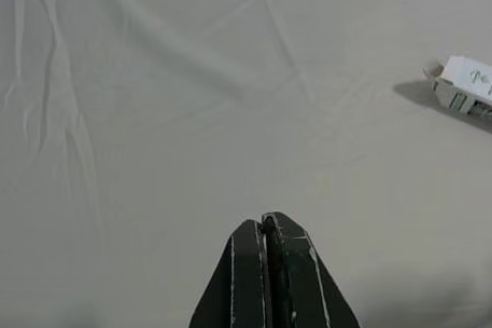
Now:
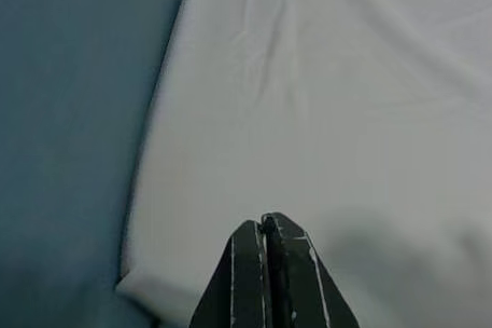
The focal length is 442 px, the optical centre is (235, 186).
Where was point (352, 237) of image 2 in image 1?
[157, 270]
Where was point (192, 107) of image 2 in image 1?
out of view
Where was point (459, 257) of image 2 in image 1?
hidden
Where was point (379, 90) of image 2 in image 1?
[157, 110]
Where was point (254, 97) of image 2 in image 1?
[37, 150]
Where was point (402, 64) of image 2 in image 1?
[174, 79]
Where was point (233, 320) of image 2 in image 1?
on the gripper
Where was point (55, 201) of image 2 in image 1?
out of view
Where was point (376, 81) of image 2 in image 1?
[153, 102]
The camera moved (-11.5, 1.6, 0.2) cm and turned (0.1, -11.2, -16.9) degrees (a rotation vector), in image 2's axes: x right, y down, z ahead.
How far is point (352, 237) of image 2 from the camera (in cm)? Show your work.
In image 1: (157, 270)
Lens distortion: small
With the camera's turn undone = (157, 270) rotated by (-0.1, 11.2, 16.9) degrees = (222, 256)
Shift in x = 222 - 352 = -130 px
Pixels from centre = 222 - 235 = -13 px
Depth = (focal length · move right - pixels from centre · move ahead) / shift = (442 · (-11.5) - (-13) · 0.2) / (-130) = (-5083 - (-2.6)) / (-130) = -5080.4 / (-130) = 39.1 cm
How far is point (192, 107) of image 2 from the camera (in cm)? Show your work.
In image 1: out of view, so can't triangulate
Depth by eye ≈ 48.8 cm
